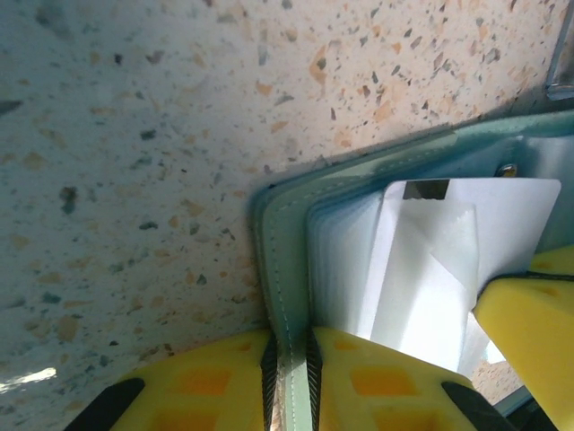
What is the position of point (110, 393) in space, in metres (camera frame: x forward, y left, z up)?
(0.058, 0.030, -0.030)

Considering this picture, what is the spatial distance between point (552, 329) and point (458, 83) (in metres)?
0.068

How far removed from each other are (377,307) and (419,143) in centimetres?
4.5

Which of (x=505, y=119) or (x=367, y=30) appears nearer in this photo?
(x=367, y=30)

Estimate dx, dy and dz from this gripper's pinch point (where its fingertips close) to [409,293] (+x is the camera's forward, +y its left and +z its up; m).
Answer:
(0.006, -0.033, 0.012)

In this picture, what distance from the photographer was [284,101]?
6.3cm

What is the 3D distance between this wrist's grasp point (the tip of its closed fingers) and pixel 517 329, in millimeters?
66

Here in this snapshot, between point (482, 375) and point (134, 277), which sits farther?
point (482, 375)

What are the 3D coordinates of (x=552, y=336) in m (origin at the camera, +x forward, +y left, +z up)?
(0.091, -0.070, -0.032)

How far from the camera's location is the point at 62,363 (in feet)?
0.208

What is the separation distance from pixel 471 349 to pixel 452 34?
0.114m

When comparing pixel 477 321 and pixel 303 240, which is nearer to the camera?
pixel 303 240

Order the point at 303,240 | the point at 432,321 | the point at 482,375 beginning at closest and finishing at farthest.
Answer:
1. the point at 303,240
2. the point at 432,321
3. the point at 482,375

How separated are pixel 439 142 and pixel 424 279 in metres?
0.038

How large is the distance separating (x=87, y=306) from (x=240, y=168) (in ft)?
0.120

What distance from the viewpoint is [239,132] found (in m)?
0.061

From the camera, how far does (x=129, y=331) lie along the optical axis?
0.068m

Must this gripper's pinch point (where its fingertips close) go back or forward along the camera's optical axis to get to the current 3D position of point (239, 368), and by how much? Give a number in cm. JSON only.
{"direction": "back", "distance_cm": 2.5}

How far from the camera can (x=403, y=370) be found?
0.067 metres

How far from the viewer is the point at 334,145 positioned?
0.074 m

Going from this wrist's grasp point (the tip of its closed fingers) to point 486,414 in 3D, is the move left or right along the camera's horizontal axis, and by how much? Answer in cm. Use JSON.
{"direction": "right", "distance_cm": 2.9}

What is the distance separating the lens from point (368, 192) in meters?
0.083

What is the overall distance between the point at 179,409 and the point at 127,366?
0.021m

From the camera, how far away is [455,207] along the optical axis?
0.089 metres

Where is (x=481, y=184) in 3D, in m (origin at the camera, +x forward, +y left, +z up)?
(0.089, -0.050, 0.008)

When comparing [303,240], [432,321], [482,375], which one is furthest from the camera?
[482,375]

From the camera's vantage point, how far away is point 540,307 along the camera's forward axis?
9.3cm
